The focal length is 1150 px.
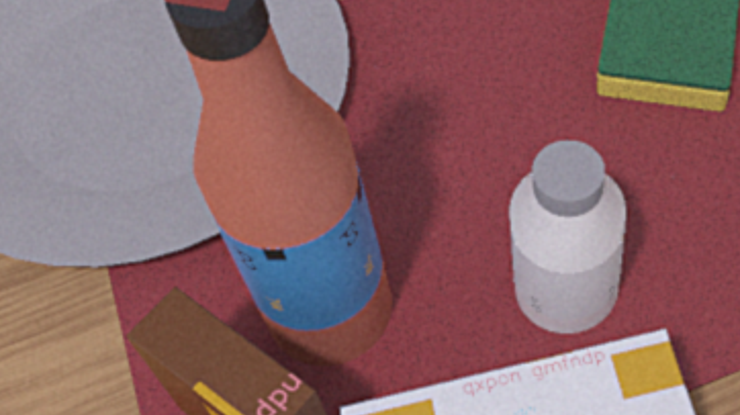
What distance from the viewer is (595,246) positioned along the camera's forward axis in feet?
1.589

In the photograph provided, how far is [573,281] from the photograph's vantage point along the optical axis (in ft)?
1.647

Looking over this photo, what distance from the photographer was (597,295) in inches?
20.52

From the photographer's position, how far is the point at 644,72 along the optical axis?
23.27 inches

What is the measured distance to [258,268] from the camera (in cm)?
48.0

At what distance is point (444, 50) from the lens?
646mm
